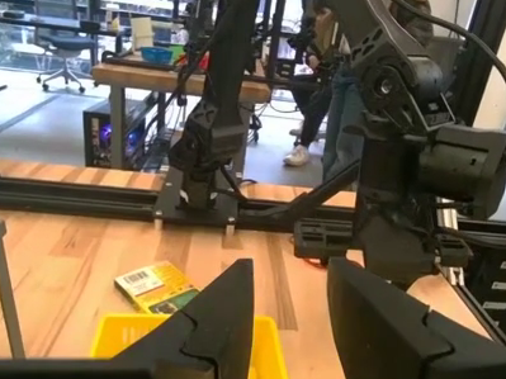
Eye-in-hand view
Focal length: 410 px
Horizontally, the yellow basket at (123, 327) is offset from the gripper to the left.
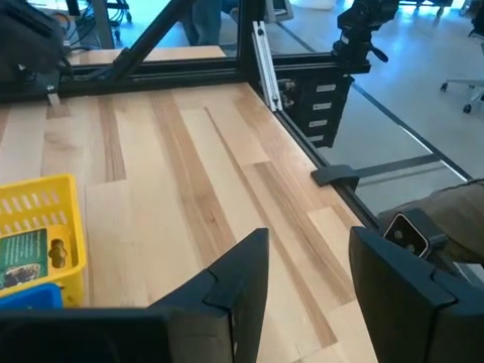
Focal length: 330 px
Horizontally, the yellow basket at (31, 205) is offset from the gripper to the left.
